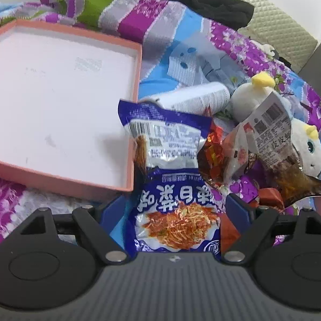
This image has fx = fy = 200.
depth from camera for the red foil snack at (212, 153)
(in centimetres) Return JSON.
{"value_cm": 22.7}
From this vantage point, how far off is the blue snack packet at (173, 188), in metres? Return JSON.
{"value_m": 0.188}
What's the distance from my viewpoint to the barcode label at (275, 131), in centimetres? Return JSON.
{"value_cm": 26.8}
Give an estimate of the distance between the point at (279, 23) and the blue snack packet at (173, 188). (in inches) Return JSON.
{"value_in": 76.6}
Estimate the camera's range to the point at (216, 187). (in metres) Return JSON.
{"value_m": 0.252}
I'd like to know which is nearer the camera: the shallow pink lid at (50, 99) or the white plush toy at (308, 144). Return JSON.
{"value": "shallow pink lid"}
